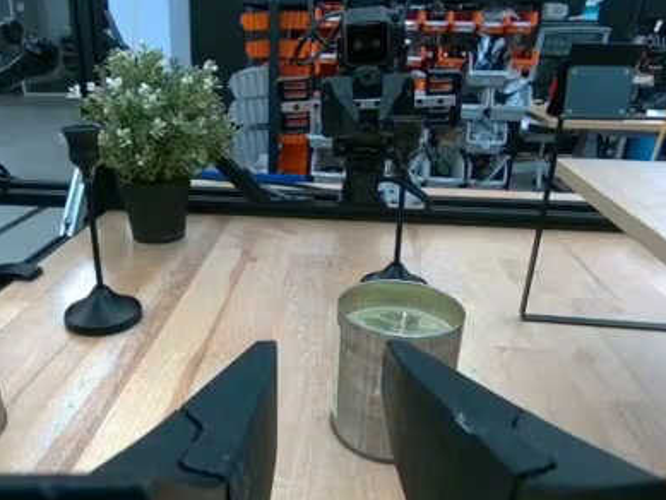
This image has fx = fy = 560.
Input: Say whether the point at (581,336) is located less than 20cm from the camera that shot this. True or false?
Output: false
Input: Say whether the point at (639,449) is located less than 90cm from the camera that shot this. True or false?
Output: true
Input: Say whether the point at (493,201) is located less than 40cm from the camera that shot this. True or false?
Output: false
Input: Say whether the point at (233,341) is located less than 100cm from the camera that shot this. True or false?
Output: true
